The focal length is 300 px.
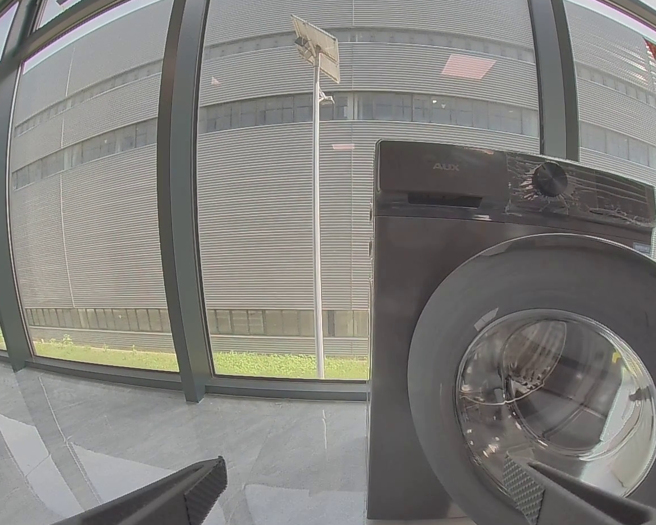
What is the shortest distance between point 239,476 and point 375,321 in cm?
68.2

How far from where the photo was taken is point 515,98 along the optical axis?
0.994m

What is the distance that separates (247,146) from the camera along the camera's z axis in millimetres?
1150

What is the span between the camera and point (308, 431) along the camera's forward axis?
0.942m

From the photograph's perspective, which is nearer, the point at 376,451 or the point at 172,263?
the point at 376,451

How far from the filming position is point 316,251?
1.152m

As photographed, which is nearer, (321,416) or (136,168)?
(321,416)

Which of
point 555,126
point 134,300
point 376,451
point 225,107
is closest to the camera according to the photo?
point 376,451

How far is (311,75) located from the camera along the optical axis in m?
1.085

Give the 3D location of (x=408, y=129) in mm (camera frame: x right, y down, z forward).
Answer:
(293, -509, 1064)

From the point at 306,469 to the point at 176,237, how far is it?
3.066ft

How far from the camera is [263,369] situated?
4.083 ft

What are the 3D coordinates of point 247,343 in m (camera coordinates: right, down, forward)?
(-0.354, 0.344, 1.239)

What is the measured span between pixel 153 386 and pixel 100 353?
1.368 feet

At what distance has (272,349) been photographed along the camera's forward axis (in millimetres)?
1228

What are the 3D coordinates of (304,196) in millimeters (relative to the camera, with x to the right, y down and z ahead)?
(-93, -253, 1145)

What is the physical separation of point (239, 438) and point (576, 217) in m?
1.138

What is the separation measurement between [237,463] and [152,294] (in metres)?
0.859

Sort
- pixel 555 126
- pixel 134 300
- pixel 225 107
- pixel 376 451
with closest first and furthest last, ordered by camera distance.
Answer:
pixel 376 451, pixel 555 126, pixel 225 107, pixel 134 300

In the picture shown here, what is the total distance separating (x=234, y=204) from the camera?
1181mm

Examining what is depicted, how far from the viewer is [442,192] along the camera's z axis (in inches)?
17.12

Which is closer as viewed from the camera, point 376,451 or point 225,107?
point 376,451

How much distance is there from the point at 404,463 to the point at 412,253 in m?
0.431
